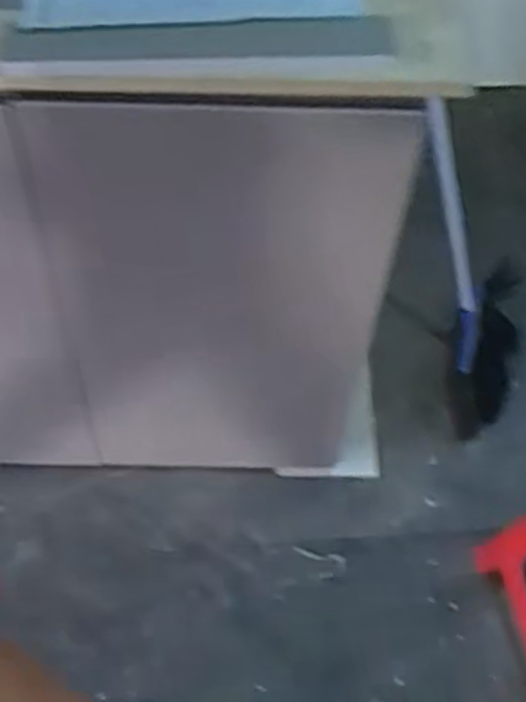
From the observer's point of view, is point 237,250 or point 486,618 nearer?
point 237,250

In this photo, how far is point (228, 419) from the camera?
126.5 centimetres

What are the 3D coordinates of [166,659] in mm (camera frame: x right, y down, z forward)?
(-151, 480, 1384)

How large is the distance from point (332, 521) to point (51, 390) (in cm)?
56.9

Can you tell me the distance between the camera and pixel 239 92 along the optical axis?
2.698 ft

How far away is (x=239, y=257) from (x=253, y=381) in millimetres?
244

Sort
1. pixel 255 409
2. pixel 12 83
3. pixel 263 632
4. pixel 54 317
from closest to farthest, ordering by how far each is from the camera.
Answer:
pixel 12 83 < pixel 54 317 < pixel 255 409 < pixel 263 632

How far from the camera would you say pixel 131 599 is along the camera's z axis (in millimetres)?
1423

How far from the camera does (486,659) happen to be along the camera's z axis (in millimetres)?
1412

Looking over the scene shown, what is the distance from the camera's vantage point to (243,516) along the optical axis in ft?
4.953

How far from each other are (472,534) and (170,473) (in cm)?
52.7

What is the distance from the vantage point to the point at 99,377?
117.9cm

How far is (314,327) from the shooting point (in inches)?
41.60

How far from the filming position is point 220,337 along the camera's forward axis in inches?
42.55

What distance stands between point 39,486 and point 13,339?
485 millimetres

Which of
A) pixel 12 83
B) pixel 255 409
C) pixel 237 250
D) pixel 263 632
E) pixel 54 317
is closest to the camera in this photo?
pixel 12 83

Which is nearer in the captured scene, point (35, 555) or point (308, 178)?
point (308, 178)

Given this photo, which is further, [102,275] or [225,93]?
[102,275]

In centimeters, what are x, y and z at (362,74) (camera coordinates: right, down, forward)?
(9.1, -25.4, 79.7)

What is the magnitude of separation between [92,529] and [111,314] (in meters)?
0.549

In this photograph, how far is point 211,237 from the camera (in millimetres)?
946

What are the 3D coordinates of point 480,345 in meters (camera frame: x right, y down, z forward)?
(0.395, -0.011, 1.601)

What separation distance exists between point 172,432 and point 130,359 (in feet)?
0.745
